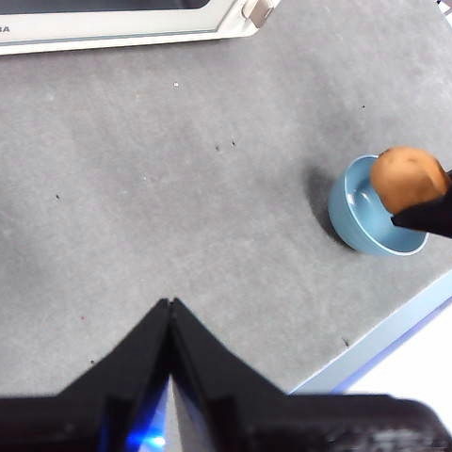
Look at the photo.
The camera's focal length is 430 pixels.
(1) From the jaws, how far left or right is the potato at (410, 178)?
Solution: 7.9 in to the right, approximately.
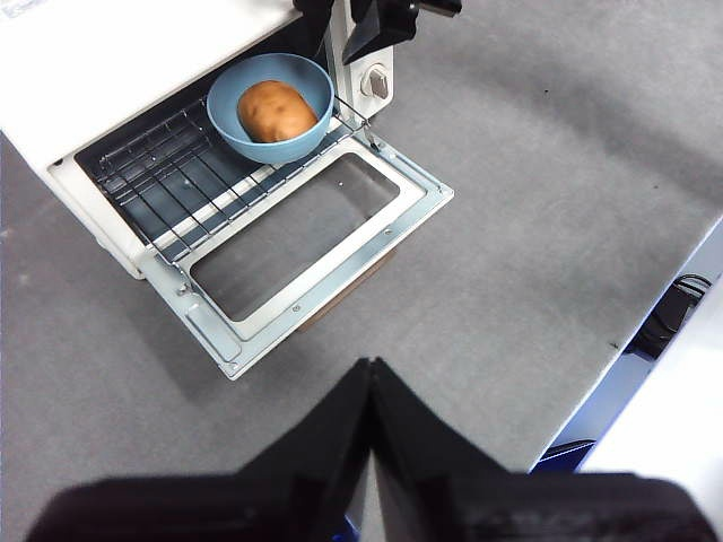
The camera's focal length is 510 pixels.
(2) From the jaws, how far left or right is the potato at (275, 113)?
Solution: 3.5 in to the left, approximately.
